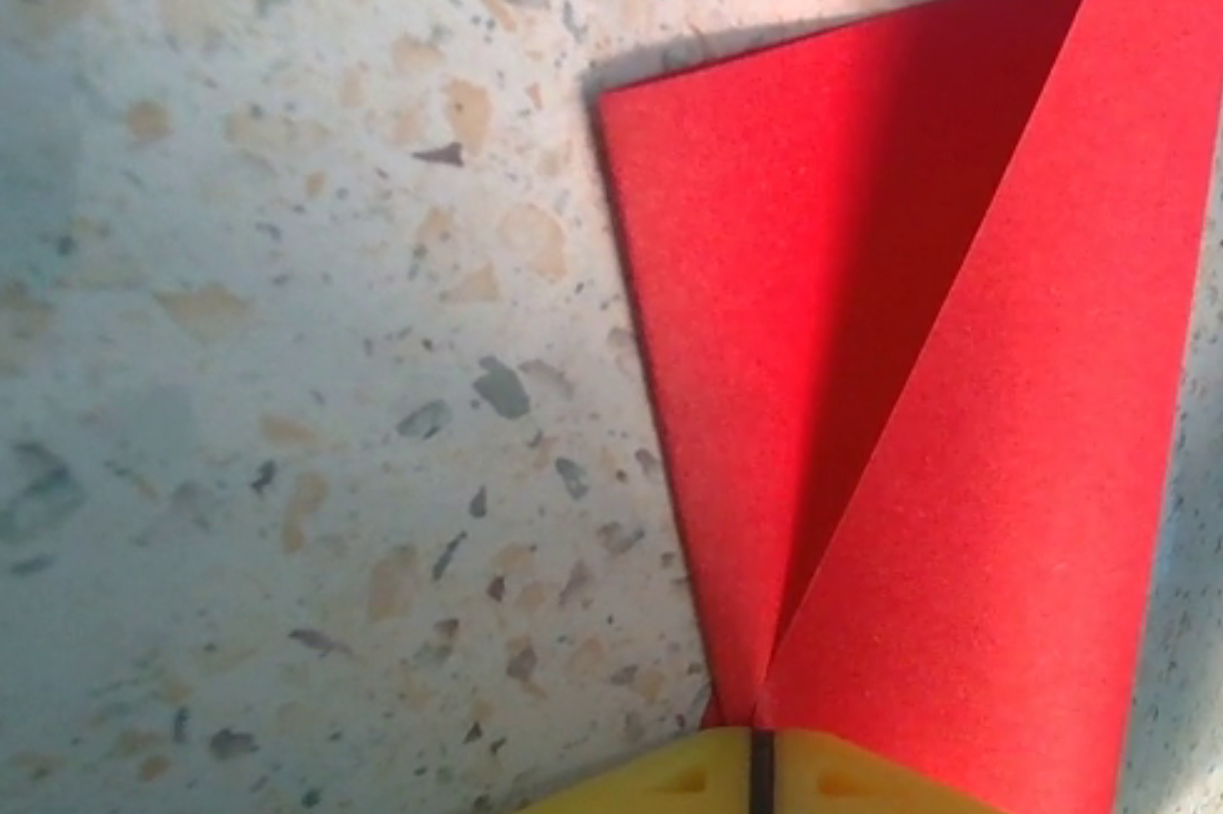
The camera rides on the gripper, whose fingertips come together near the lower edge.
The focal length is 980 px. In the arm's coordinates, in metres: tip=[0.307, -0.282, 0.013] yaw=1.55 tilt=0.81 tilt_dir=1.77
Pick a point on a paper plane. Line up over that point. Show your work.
Paper plane: at (952, 403)
Spot straight below the gripper: (738, 765)
Offset right in the image ≈ 0.023 m
Offset up in the image ≈ 0.033 m
Image right, in the arm's axes = (cos(yaw), sin(yaw)) = (cos(1.55), sin(1.55)) = (0.021, 1.000)
Image up, in the arm's axes = (-sin(yaw), cos(yaw)) = (-1.000, 0.021)
Move = offset right × image right + offset up × image up = 0.023 × (0.021, 1.000) + 0.033 × (-1.000, 0.021) = (-0.033, 0.024) m
New position = tip + move = (0.307, -0.282) + (-0.033, 0.024) = (0.274, -0.258) m
Length of the move = √((-0.033)² + 0.024²) = 0.041 m
Already lined up (within 0.02 m)? 0.041 ≥ 0.02, so no
